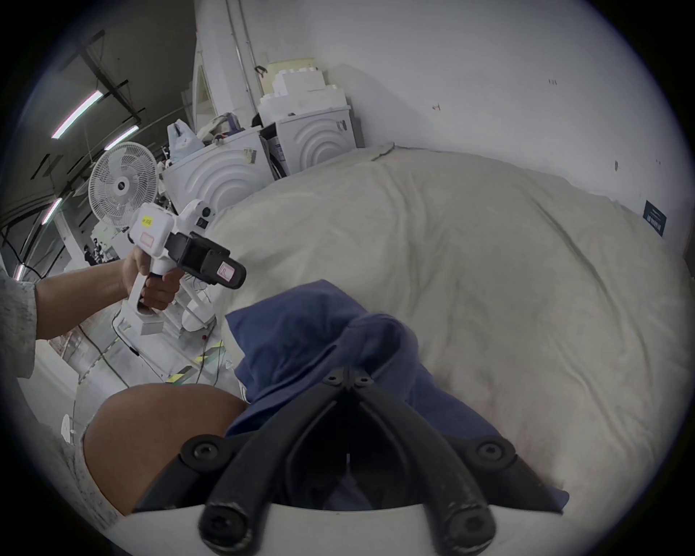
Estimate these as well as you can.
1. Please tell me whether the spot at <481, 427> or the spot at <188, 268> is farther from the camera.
spot at <188, 268>
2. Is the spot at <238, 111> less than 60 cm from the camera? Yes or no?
No
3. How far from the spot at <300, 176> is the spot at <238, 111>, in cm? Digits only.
137.6
